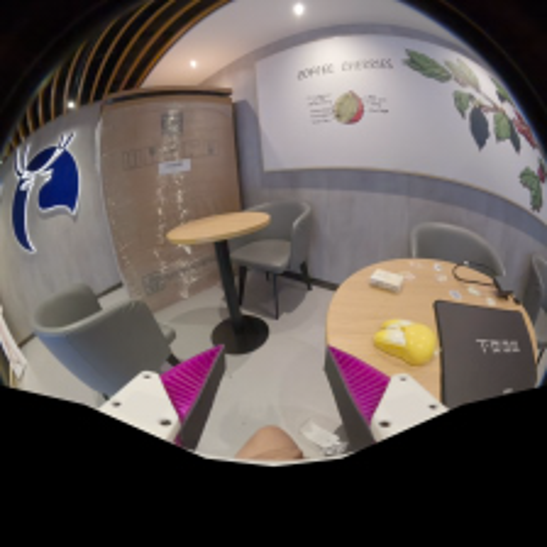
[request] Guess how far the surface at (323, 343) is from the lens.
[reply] Maybe 133.9 cm.
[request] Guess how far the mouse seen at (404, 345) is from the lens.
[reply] Maybe 22.3 cm.
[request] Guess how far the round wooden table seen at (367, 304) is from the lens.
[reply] Maybe 35.9 cm.
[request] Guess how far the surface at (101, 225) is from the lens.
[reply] Maybe 210.0 cm.
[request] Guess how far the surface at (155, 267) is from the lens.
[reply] Maybe 163.6 cm.
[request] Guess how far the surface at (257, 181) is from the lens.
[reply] Maybe 187.6 cm.
